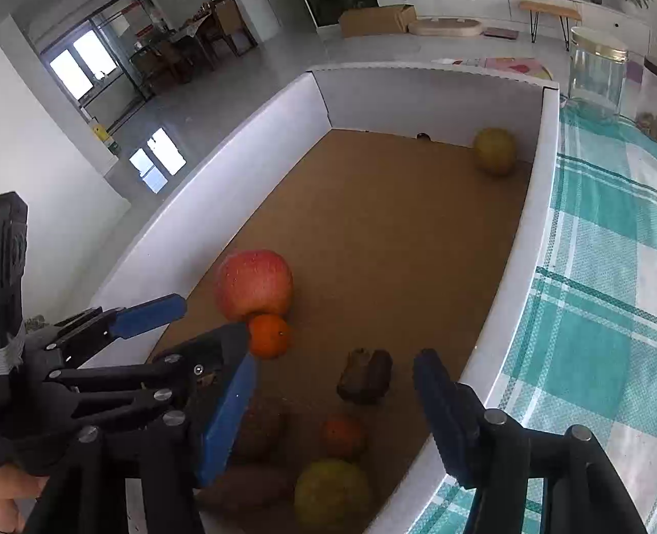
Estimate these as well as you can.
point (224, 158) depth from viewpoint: 30.6 centimeters
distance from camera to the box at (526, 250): 13.6 centimeters
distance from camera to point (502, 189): 27.2 centimeters
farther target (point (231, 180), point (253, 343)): Point (231, 180)
